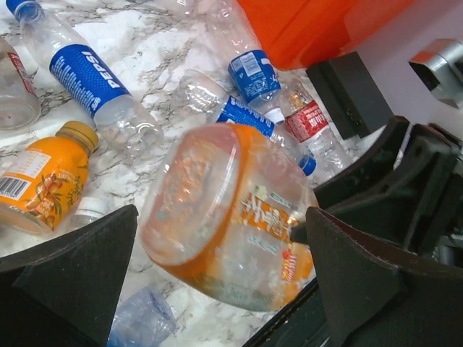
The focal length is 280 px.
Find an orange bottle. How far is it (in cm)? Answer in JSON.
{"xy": [42, 184], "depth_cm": 25.1}
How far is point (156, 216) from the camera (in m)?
0.176
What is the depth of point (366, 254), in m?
0.085
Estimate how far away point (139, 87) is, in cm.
39.2
